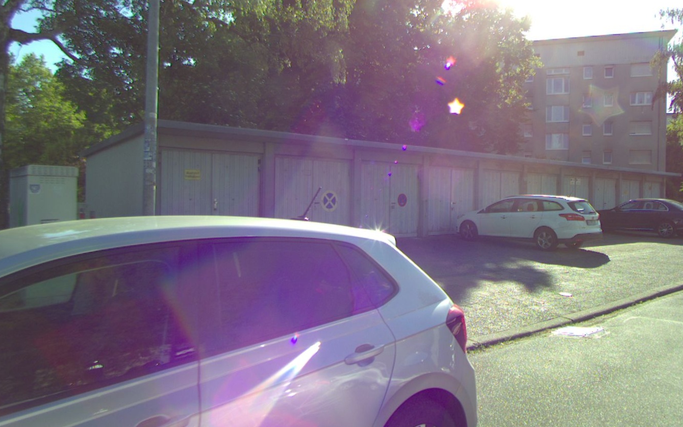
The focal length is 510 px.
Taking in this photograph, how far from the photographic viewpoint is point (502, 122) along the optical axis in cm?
3641

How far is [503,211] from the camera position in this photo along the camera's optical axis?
14804 mm

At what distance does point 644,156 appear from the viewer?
45745 millimetres

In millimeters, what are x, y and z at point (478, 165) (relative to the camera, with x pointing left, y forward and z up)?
(-4913, 17900, 1662)

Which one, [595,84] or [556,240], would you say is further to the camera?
[595,84]

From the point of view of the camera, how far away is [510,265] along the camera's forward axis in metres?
10.4

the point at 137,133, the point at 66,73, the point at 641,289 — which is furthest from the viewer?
the point at 66,73

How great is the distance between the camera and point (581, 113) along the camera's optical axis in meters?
47.5

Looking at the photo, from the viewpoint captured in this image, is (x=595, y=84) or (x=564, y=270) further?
(x=595, y=84)

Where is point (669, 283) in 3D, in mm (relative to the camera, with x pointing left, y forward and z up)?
(-5860, 8774, -1215)

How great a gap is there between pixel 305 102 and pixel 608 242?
1400 centimetres

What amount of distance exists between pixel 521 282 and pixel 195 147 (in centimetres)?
766

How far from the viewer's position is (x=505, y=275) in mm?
9253

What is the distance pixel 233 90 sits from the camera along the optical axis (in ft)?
65.5

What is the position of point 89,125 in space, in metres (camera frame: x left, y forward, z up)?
(26.86, 55.44, 9.13)

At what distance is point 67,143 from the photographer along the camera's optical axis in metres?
42.0

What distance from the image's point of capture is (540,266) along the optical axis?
10498mm

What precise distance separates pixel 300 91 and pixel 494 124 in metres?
12.2

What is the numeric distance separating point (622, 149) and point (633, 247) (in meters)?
37.5

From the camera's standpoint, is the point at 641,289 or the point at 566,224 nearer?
the point at 641,289

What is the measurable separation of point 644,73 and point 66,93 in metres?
47.6

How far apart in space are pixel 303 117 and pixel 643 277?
60.8ft

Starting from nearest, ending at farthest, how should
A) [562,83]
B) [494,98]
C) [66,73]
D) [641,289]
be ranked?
[641,289] < [66,73] < [494,98] < [562,83]
